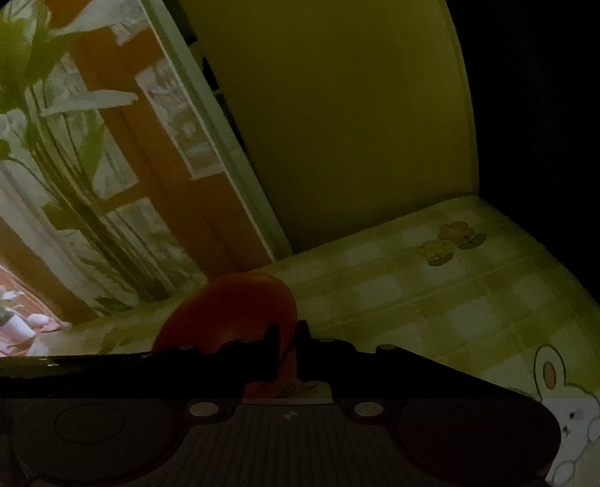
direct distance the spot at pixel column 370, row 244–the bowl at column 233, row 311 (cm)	17.5
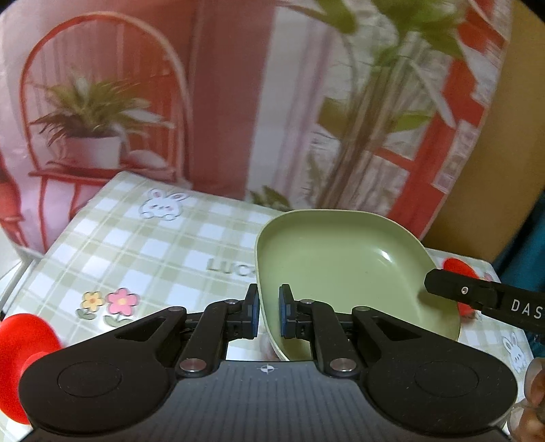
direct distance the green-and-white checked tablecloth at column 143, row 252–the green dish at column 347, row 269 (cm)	26.8
